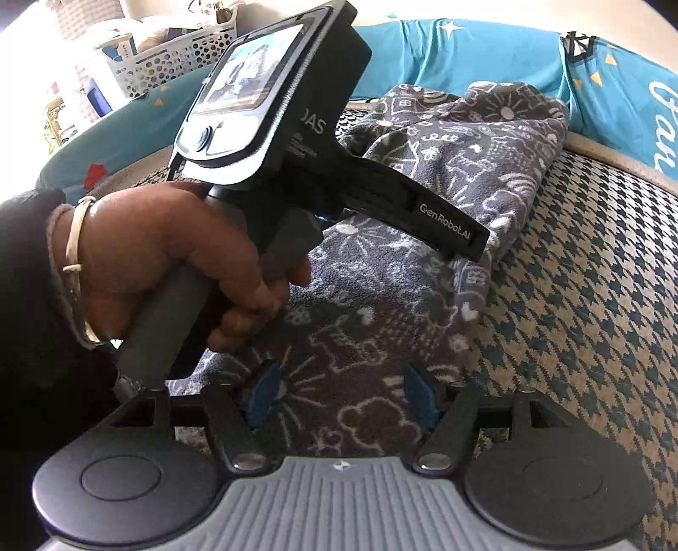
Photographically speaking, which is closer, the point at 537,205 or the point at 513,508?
the point at 513,508

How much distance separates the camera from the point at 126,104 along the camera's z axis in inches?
17.67

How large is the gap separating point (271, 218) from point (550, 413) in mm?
132

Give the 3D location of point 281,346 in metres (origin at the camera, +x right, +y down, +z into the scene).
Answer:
(-0.031, 0.028, 0.160)

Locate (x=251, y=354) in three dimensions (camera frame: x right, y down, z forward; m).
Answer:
(-0.047, 0.032, 0.160)

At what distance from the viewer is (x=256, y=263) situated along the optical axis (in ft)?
0.429

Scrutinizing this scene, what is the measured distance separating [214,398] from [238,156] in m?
0.080

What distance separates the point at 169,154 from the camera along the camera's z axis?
0.526 metres

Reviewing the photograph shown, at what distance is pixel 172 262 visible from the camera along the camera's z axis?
0.117 meters

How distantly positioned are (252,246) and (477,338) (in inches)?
5.47

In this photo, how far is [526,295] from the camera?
0.192 metres

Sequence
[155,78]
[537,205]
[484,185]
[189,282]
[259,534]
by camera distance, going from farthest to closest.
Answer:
[155,78]
[537,205]
[484,185]
[189,282]
[259,534]

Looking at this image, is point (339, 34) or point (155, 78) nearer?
point (339, 34)

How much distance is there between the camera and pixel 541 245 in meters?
0.218

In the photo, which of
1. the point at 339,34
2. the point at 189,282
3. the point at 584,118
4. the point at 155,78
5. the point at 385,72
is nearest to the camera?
the point at 339,34

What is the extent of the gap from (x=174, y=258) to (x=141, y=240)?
0.018m

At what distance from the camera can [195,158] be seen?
0.370 ft

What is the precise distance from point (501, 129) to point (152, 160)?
0.610m

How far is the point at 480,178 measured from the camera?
21.3 cm

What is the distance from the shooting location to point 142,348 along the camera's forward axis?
123mm

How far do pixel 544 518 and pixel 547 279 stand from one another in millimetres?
206

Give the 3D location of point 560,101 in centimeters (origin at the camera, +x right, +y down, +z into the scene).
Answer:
(27.9, -24.3, 27.1)
